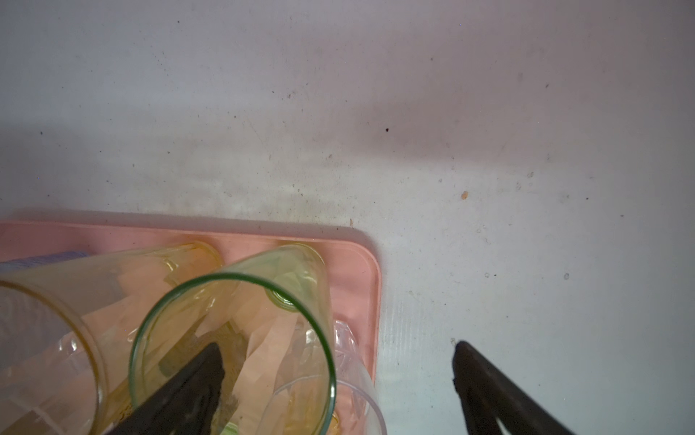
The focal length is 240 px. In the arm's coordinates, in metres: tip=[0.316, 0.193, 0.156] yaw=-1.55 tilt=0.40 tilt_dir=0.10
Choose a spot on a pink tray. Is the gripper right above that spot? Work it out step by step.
Pink tray: at (358, 310)
Spot straight below the gripper: (335, 262)
Gap right in the picture: about 0.022 m
Gap up in the picture: about -0.044 m
Picture right, in the arm's axes = (cos(yaw), sin(yaw)) = (cos(-1.55), sin(-1.55)) = (0.021, -1.000)
Picture up, in the arm's axes = (-sin(yaw), cos(yaw)) = (1.000, 0.021)
Move = gap right * picture right + gap up * picture up = 0.022 * (0.021, -1.000) + (-0.044) * (1.000, 0.021) = (-0.044, -0.023) m
Goal = tip + move = (0.316, 0.193) + (-0.044, -0.023) = (0.272, 0.170) m
Distance to move = sqrt((-0.044)^2 + (-0.023)^2) = 0.050 m
Lined up (within 0.02 m)? 0.050 >= 0.02, so no
